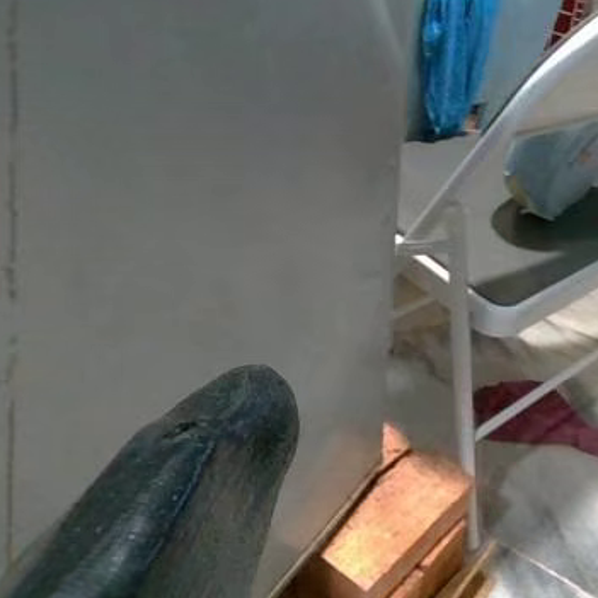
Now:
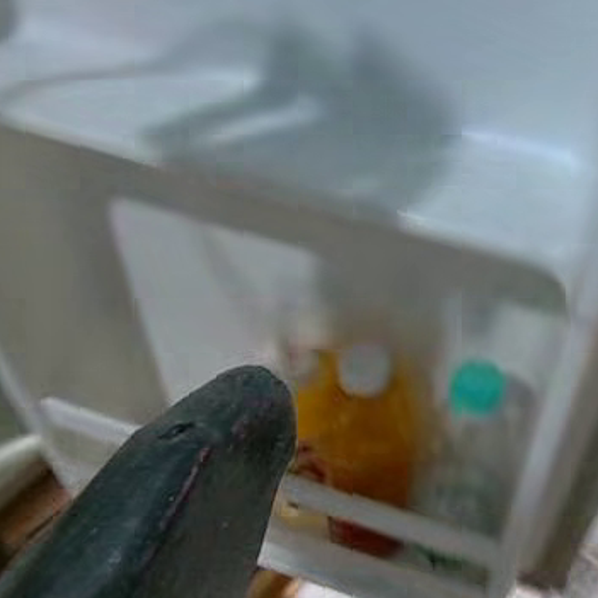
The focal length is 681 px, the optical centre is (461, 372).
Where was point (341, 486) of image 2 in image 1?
moved
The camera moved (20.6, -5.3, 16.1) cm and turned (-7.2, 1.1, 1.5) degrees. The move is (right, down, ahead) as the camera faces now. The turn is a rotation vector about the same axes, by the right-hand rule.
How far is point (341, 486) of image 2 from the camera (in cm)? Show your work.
Same point in image 1: it moved, so can't triangulate
Depth: about 40.7 cm
